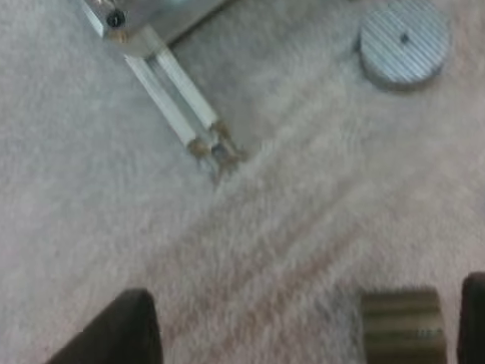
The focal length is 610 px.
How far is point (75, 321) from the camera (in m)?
0.363
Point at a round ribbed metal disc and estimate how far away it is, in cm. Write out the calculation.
Pixel: (406, 38)
Endpoints: (361, 42), (449, 42)
Size in the image = 449 - 361 = 88 px
True size: about 4.9 cm
Depth = focal length * true size / size in the image = 610 * 4.9 / 88 = 34.0 cm
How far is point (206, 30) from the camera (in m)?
0.390
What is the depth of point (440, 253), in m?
0.346
